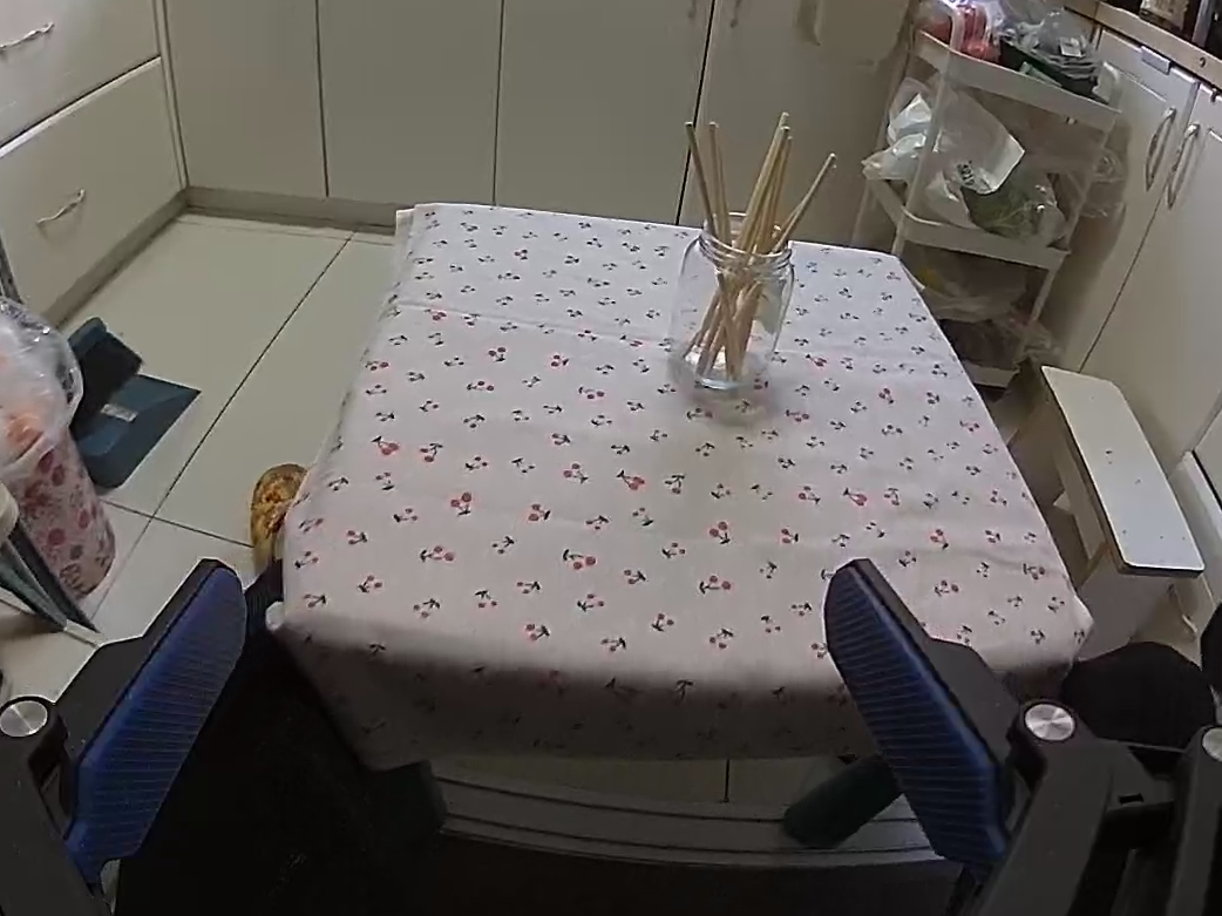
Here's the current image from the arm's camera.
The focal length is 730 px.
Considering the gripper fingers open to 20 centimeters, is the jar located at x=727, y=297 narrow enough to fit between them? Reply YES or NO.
YES.

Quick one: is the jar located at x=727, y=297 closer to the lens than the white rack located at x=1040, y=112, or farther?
closer

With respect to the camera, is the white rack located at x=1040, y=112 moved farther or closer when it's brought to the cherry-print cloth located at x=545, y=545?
closer

